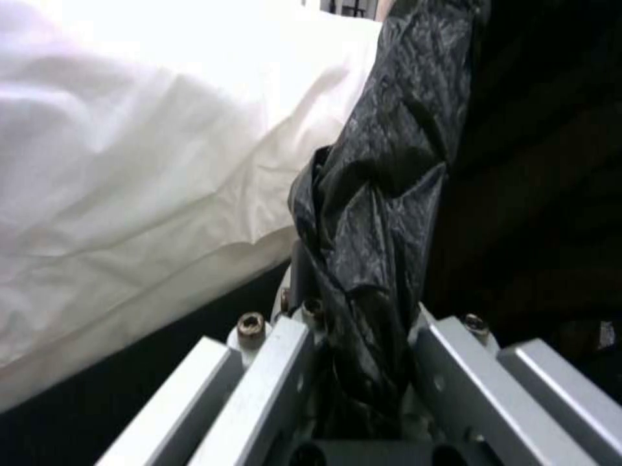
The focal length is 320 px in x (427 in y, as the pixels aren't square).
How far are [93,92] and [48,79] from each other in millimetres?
24

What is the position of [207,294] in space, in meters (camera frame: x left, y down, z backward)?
(0.115, 0.053, -0.346)

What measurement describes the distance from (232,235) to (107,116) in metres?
0.14

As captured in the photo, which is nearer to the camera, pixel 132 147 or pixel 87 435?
pixel 132 147

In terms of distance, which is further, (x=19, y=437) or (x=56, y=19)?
(x=19, y=437)

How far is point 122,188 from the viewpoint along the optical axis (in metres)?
0.23

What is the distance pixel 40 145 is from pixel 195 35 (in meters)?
0.13

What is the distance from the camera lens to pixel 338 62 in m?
0.39

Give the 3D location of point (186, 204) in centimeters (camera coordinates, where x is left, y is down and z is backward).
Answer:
(10.9, -1.7, -27.4)

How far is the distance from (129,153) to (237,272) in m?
0.16

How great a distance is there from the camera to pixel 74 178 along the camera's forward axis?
214 millimetres

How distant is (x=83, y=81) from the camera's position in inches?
8.38

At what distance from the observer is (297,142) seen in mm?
340

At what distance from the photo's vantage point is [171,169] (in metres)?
0.26

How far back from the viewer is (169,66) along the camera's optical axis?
24.7cm

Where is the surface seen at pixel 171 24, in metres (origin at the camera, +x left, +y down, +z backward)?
(0.118, -0.130, -0.263)

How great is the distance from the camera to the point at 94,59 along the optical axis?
21.7 centimetres

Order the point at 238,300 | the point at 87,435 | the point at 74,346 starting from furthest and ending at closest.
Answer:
the point at 238,300
the point at 87,435
the point at 74,346

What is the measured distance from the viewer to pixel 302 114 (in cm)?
33.9

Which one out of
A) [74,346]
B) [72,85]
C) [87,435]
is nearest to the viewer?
[72,85]

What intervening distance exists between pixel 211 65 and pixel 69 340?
20.5 cm

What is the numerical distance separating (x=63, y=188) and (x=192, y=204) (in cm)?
9.2
